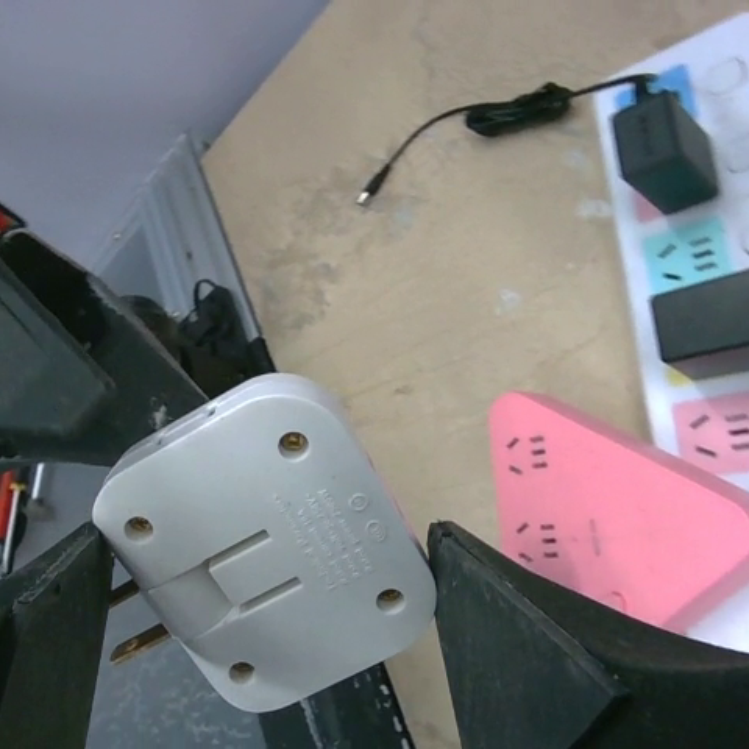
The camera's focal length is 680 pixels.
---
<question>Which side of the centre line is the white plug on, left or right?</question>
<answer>Left</answer>
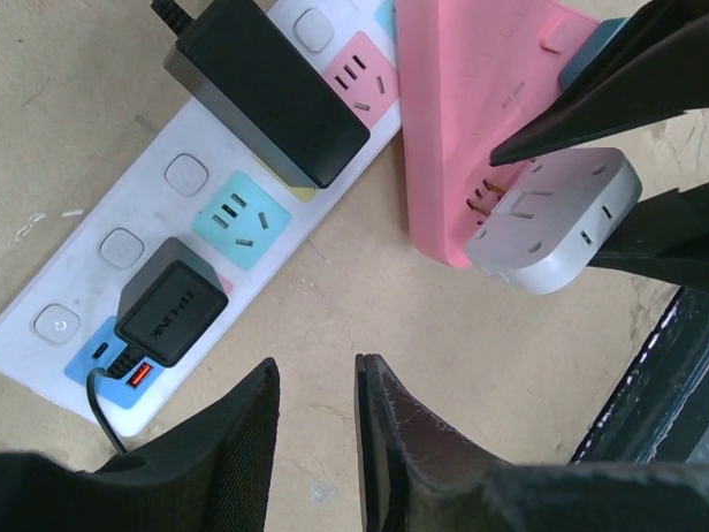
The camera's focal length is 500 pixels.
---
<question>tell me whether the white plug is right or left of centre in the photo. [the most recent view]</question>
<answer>Right</answer>
